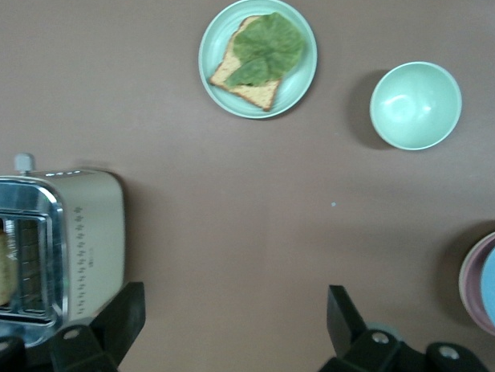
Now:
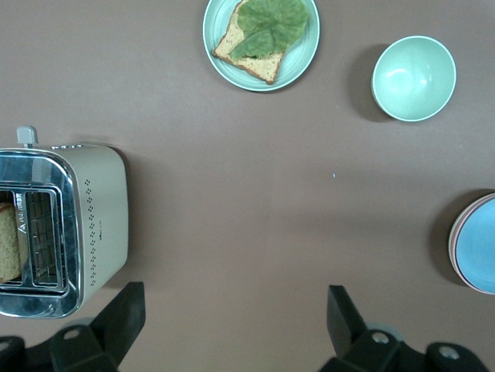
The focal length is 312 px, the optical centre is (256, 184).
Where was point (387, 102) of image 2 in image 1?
[388, 129]
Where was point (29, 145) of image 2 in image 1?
[26, 172]
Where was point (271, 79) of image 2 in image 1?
[267, 106]
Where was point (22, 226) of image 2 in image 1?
[13, 252]
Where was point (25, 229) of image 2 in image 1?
[16, 255]
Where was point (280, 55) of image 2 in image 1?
[276, 82]
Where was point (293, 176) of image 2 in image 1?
[290, 204]
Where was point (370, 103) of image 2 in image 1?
[370, 130]
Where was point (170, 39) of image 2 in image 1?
[169, 68]
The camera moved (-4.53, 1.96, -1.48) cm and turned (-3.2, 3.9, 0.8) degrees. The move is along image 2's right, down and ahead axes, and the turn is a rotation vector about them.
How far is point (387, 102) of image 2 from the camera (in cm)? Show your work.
Match in image 1: (388, 129)
Lens distortion: small
Corrected for the turn = (388, 129) rotated by (3.2, -3.9, -0.8) degrees = (364, 111)
Parallax in x = 364 - 387 = -23 px
Pixels from centre = 364 - 256 = 108 px
Depth = (focal length * move right - pixels from centre * move ahead) / parallax = (312 * (-4.53) - 108 * (-1.48)) / (-23) = (-1413.36 - (-159.84)) / (-23) = -1253.52 / (-23) = 54.5 cm
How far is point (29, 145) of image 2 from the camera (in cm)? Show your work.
Match in image 1: (26, 172)
Lens distortion: small
Corrected for the turn = (26, 172) rotated by (3.2, -3.9, -0.8) degrees = (-10, 157)
Parallax in x = -10 - 29 = -39 px
Pixels from centre = -10 - 256 = -266 px
Depth = (focal length * move right - pixels from centre * move ahead) / parallax = (312 * (-4.53) - (-266) * (-1.48)) / (-39) = (-1413.36 - 393.68) / (-39) = -1807.04 / (-39) = 46.3 cm
